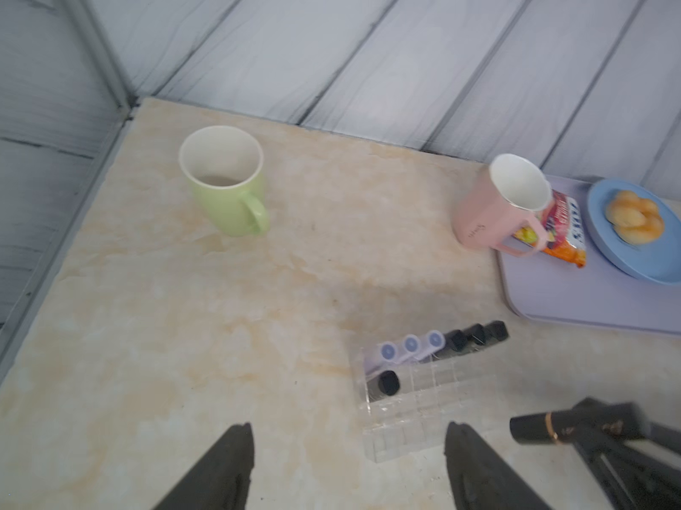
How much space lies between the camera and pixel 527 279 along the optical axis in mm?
415

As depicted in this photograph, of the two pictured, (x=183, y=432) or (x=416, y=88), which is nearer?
(x=183, y=432)

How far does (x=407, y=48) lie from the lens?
39.5 cm

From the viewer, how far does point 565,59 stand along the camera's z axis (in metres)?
0.420

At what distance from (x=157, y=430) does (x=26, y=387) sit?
0.417 ft

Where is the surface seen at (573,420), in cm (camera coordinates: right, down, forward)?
(14.9, 10.0, 17.8)

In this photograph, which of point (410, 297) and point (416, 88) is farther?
point (416, 88)

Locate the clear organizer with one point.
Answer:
(409,411)

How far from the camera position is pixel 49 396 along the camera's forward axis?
10.31 inches

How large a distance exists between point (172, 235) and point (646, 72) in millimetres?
702

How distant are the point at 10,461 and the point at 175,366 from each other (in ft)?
0.453

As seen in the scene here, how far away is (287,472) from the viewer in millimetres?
267

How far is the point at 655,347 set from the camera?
16.19 inches

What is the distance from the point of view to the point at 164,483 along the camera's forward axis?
0.248 meters

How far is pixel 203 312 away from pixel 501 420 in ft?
1.189

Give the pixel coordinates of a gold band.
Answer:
(550, 429)

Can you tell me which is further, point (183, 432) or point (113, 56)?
point (113, 56)

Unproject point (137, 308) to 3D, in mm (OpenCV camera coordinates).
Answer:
(-221, 55, 309)

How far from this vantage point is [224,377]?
29.4 cm
